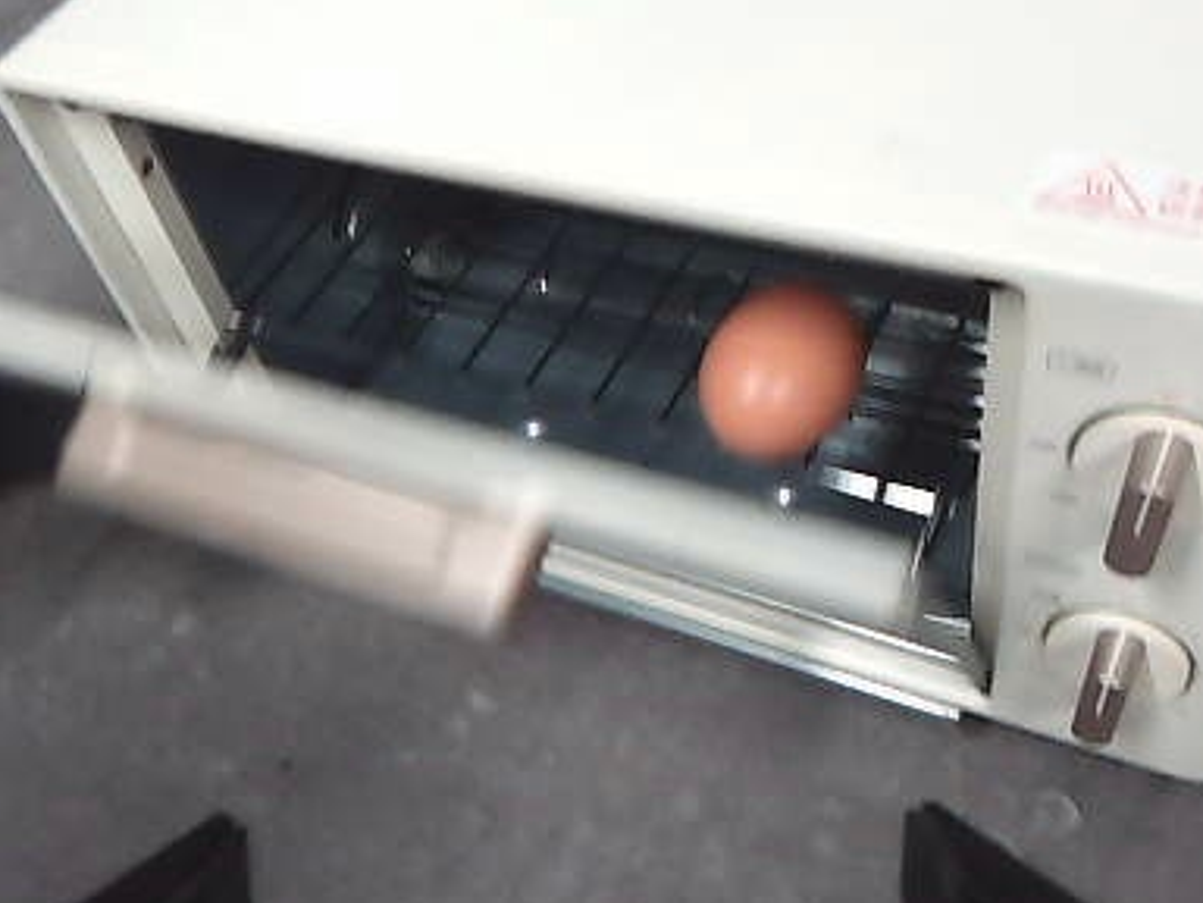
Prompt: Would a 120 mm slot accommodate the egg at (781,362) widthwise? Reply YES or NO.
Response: YES

